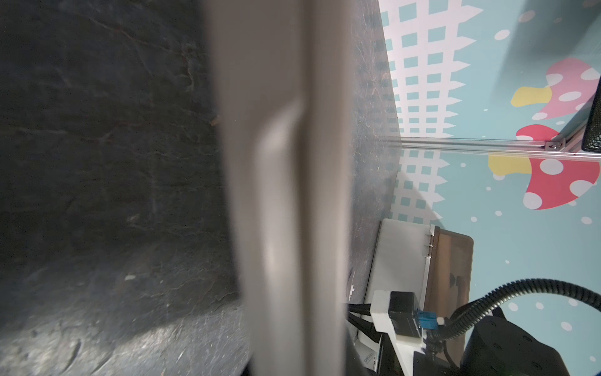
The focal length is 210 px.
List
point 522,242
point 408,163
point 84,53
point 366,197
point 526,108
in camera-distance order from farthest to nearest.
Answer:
point 408,163 > point 522,242 > point 526,108 > point 366,197 > point 84,53

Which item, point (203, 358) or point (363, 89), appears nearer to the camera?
point (203, 358)

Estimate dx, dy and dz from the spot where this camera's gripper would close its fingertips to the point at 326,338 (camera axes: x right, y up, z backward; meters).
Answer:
(0.007, 0.004, 0.029)

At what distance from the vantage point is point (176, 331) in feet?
0.412

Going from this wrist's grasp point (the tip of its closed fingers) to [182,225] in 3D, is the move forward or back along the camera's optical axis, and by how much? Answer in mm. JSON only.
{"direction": "forward", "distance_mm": 26}

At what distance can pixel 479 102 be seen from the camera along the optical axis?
1.844ft

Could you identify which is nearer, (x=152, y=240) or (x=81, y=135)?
(x=81, y=135)

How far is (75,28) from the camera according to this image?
0.078m

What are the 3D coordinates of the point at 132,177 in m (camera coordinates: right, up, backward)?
(-0.080, 0.002, -0.098)

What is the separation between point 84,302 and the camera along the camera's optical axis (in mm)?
89

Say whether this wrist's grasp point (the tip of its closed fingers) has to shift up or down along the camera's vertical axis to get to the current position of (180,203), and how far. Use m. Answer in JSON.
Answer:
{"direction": "up", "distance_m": 0.040}

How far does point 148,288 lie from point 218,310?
58 millimetres

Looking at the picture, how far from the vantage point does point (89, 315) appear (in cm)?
9.1

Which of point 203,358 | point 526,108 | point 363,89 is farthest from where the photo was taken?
point 526,108

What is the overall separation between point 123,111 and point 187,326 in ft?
0.396

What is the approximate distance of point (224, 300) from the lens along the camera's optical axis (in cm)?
15.4

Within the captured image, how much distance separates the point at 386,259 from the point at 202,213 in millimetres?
559

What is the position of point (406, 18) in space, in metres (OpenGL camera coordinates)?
(0.203, 0.302, -0.414)

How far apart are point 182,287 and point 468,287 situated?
1.977 feet

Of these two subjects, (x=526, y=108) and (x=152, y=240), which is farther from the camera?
(x=526, y=108)

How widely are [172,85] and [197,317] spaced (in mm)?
132

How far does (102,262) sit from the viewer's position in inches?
3.64

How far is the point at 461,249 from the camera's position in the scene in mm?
513

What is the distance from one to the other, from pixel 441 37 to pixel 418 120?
0.303 metres

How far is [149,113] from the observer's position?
10.1 centimetres

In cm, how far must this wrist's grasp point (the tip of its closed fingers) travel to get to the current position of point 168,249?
7.9

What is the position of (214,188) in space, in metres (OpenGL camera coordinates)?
(-0.057, -0.004, -0.136)
